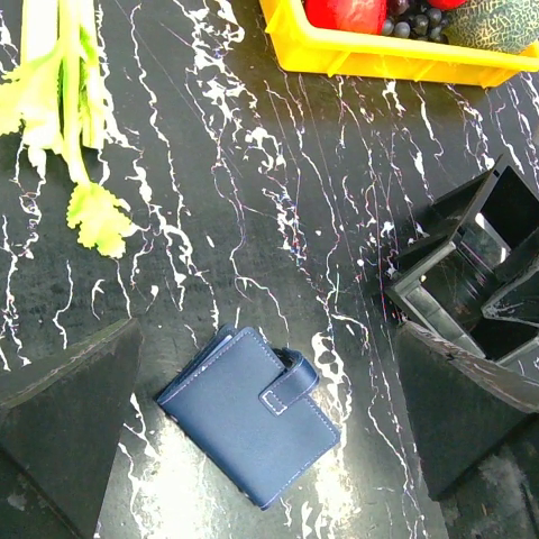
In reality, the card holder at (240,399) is eleven centimetres wide.
